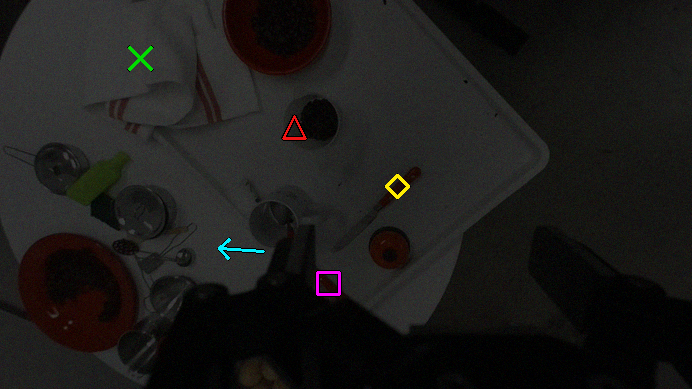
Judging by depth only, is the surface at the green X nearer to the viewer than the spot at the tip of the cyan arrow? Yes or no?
Yes.
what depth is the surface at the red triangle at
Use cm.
That's 62.4 centimetres.
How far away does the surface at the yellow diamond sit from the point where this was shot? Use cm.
It's roughly 65.4 centimetres from the lens.
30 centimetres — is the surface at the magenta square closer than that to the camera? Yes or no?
No.
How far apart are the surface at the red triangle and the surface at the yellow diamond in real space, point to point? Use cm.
Approximately 19.1 centimetres.
